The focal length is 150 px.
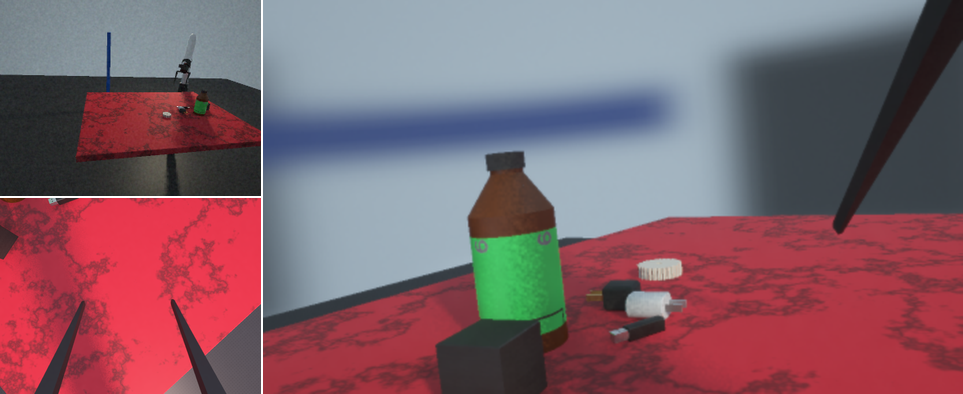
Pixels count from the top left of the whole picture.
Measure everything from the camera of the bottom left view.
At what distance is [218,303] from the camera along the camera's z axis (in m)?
0.231

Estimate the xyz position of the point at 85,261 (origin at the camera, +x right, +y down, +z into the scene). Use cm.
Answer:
(-7.2, -5.6, 23.3)

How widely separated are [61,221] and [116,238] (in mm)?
93

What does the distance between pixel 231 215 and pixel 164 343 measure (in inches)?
9.24

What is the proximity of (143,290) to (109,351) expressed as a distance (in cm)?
11.0

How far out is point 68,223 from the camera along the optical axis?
0.235 metres

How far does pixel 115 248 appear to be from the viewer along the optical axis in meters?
0.234

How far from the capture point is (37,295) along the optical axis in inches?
9.06

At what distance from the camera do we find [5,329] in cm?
22.8

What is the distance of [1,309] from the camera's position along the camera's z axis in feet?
0.752

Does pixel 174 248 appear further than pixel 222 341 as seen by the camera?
No

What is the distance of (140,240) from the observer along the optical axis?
0.235m

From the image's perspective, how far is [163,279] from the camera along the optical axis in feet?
0.762

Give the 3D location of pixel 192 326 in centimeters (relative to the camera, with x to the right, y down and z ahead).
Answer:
(9.8, 4.7, 23.0)

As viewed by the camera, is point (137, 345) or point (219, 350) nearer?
point (137, 345)

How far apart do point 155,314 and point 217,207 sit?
0.202 metres

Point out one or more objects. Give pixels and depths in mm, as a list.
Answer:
- plug (60,201): 228 mm
